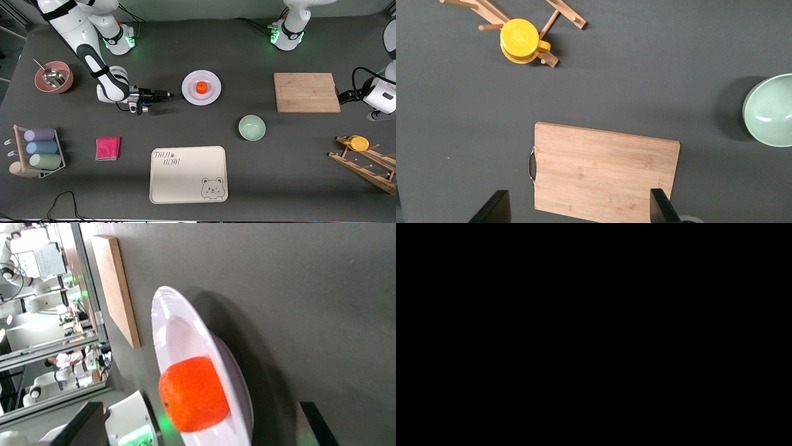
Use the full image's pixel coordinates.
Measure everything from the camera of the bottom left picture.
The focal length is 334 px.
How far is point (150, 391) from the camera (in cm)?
75.5
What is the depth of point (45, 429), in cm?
122.3
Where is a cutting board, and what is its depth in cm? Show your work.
Pixel: (116, 288)
Edges: (103, 235), (128, 342)
Size in the image = √((128 - 103)² + (342 - 235)²) = 110 px
Physical size ≈ 24.7 cm
Distance = focal length · physical size / size in the image = 334 · 24.7 / 110 = 75.0 cm
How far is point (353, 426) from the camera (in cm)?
17.6
